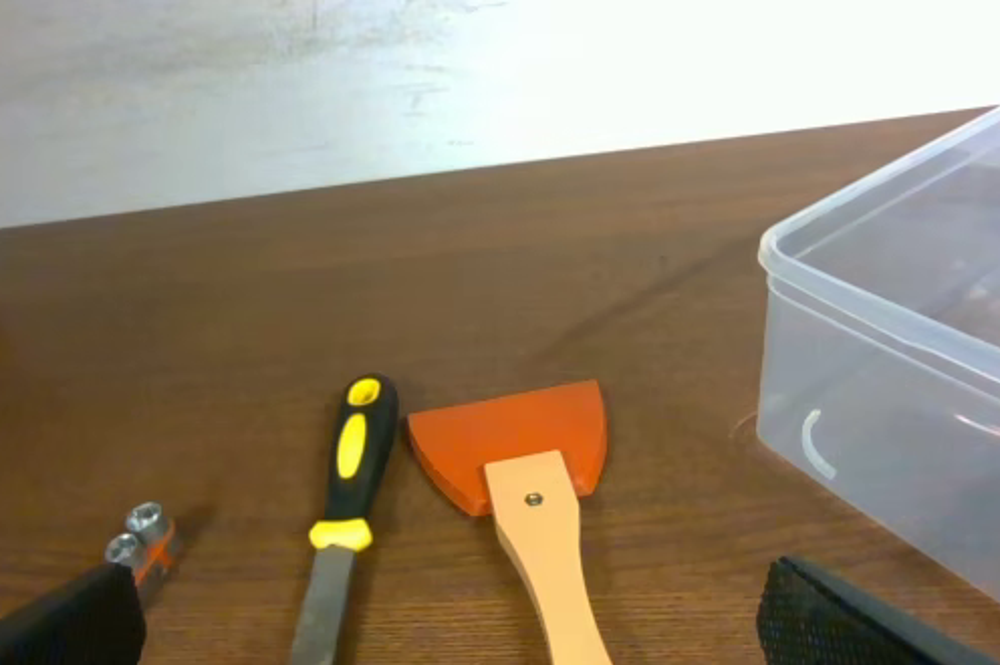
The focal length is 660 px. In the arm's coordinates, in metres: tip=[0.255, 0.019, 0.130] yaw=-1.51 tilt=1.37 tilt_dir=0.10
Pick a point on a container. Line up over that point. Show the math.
Container: at (930, 402)
Going straight down, the gripper lands: below the picture
Offset right in the picture: about 0.141 m
Offset up in the picture: about 0.103 m
Picture right, in the arm's axes = (cos(yaw), sin(yaw)) = (cos(-1.51), sin(-1.51)) = (0.061, -0.998)
Picture up, in the arm's axes = (-sin(yaw), cos(yaw)) = (0.998, 0.061)
Move = offset right * picture right + offset up * picture up = 0.141 * (0.061, -0.998) + 0.103 * (0.998, 0.061) = (0.111, -0.134) m
Target = tip + move = (0.255, 0.019) + (0.111, -0.134) = (0.366, -0.115) m
Length of the move = sqrt(0.111^2 + (-0.134)^2) = 0.174 m
Lined up before moving (within 0.02 m)? 0.174 >= 0.02, so no
